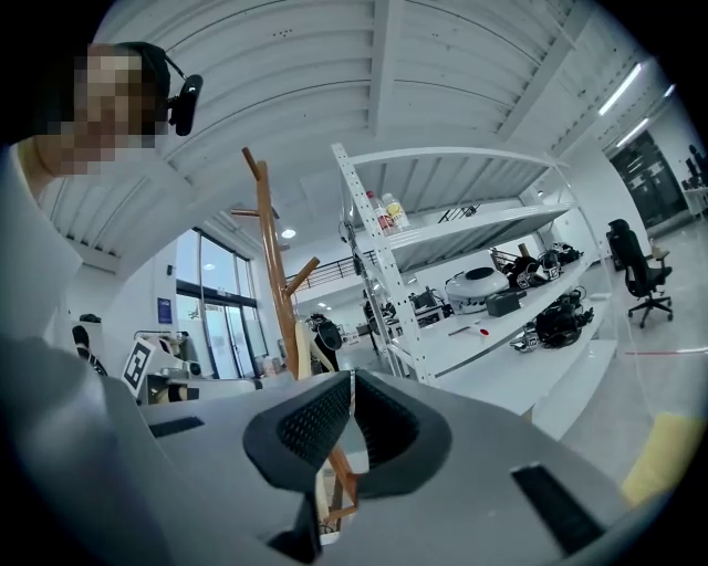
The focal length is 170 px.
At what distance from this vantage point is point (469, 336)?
52.6 centimetres

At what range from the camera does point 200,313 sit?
2.783 metres

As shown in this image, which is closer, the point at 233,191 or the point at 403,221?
the point at 403,221

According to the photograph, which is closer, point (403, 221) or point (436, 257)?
point (403, 221)

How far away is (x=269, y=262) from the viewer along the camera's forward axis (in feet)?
1.013

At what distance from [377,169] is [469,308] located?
3.059 ft

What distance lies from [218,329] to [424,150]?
468.3cm

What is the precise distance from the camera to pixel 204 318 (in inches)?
111.24

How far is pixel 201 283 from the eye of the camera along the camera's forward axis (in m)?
2.971

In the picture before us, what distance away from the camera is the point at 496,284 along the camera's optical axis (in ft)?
2.476

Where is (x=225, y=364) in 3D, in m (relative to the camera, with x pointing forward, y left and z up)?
(3.031, 2.962, -1.794)

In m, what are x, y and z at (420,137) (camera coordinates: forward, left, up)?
(1.384, -0.710, 1.602)

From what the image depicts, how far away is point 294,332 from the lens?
283mm

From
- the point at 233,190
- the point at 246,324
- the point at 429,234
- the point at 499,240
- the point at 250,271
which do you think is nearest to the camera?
the point at 429,234

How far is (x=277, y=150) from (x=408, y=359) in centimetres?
185.1

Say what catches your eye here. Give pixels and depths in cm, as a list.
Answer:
- rack [272, 254]: 31.3 cm

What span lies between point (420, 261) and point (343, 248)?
478.9 centimetres

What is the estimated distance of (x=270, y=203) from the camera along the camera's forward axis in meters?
0.354
